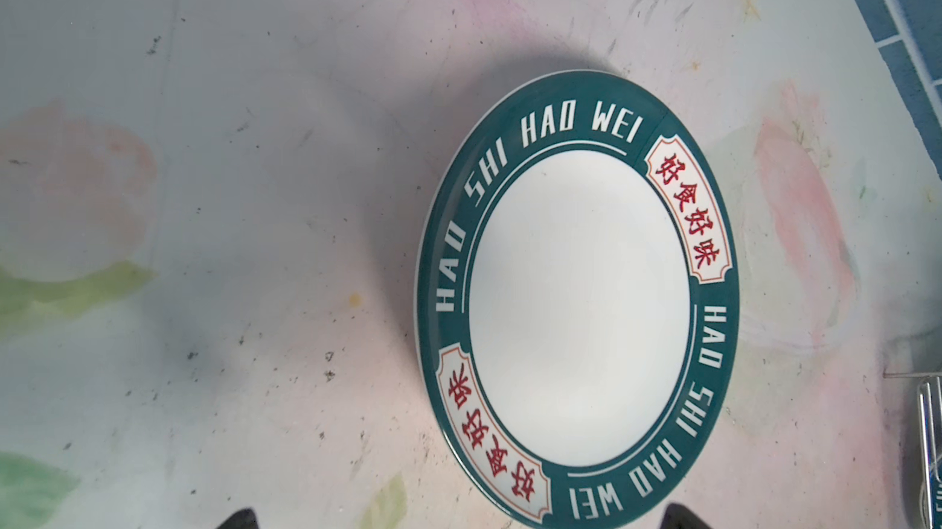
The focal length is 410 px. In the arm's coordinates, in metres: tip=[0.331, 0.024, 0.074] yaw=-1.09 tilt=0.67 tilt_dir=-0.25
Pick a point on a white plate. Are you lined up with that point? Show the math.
White plate: at (576, 300)
Spot straight below the gripper: (369, 438)
Error right in the image ≈ 0.097 m
Error up in the image ≈ 0.048 m
Image right, in the arm's axes = (cos(yaw), sin(yaw)) = (cos(-1.09), sin(-1.09)) = (0.462, -0.887)
Image up, in the arm's axes = (-sin(yaw), cos(yaw)) = (0.887, 0.462)
Move = error right × image right + error up × image up = 0.097 × (0.462, -0.887) + 0.048 × (0.887, 0.462) = (0.087, -0.064) m
Goal = tip + move = (0.331, 0.024) + (0.087, -0.064) = (0.418, -0.040) m
Length of the move = √(0.087² + (-0.064)²) = 0.108 m
Lined up (within 0.02 m)? 0.108 ≥ 0.02, so no
